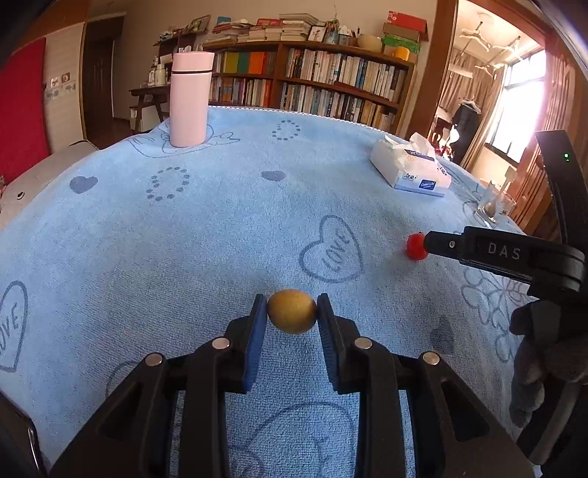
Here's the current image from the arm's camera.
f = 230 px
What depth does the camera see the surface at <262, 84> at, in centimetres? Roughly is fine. 130 centimetres.
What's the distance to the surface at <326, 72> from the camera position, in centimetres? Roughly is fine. Somewhere near 105 centimetres.
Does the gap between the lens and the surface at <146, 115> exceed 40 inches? yep
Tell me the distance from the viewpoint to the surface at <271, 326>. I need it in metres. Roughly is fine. Approximately 0.14 metres.
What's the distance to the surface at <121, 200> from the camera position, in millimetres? Approximately 175 millimetres.
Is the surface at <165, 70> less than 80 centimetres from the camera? nope
